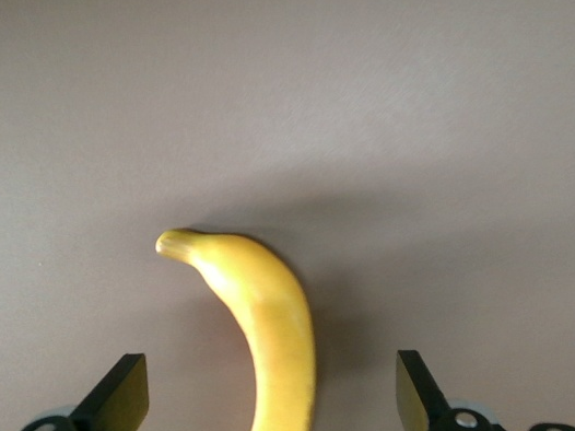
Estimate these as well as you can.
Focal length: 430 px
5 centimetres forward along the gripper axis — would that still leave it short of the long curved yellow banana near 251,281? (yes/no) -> Yes.
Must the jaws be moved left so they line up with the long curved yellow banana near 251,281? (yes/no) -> Yes.
